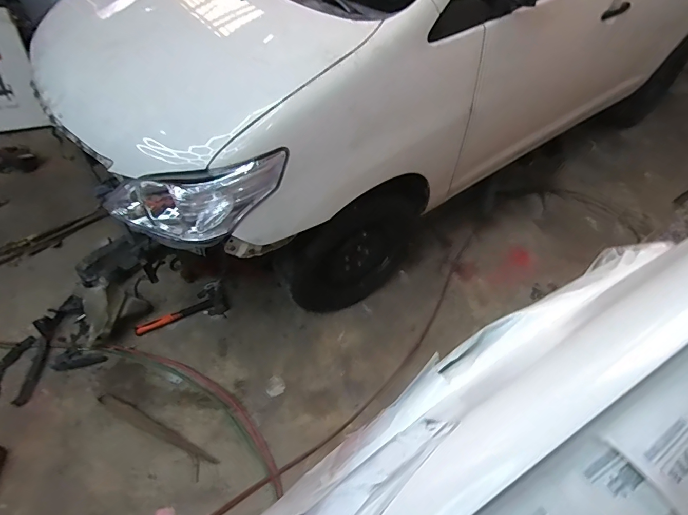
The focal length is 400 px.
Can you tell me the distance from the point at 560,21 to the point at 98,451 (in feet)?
7.658

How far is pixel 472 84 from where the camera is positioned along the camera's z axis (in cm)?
146.8

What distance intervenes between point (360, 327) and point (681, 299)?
146.9 centimetres

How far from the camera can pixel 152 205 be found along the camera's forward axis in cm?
124.8

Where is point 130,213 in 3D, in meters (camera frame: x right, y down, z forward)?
(-0.671, -0.139, 1.265)

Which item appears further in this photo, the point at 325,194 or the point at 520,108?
the point at 520,108

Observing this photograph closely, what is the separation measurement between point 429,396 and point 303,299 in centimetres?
116.5

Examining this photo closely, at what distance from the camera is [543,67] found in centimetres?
169.3

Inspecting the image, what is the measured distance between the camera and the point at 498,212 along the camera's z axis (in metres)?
2.453

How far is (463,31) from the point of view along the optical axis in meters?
1.344

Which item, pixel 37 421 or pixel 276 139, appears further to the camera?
pixel 37 421

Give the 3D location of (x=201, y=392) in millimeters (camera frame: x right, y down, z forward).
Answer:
(-562, 532, 1586)

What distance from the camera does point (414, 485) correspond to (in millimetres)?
408

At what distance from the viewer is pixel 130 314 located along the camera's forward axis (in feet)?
5.687

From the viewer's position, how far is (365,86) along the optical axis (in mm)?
1228

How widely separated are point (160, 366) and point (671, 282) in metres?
1.678

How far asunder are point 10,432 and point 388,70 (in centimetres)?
179.7

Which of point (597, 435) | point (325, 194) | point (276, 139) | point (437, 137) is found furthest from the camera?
point (437, 137)

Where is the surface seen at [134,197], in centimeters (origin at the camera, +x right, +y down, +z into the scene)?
(-64.1, -18.3, 123.2)

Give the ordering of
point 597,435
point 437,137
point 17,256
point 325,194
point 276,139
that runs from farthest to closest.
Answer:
1. point 17,256
2. point 437,137
3. point 325,194
4. point 276,139
5. point 597,435

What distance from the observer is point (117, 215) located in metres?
1.259

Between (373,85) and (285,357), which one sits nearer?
(373,85)

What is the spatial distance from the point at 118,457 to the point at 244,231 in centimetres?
93.7
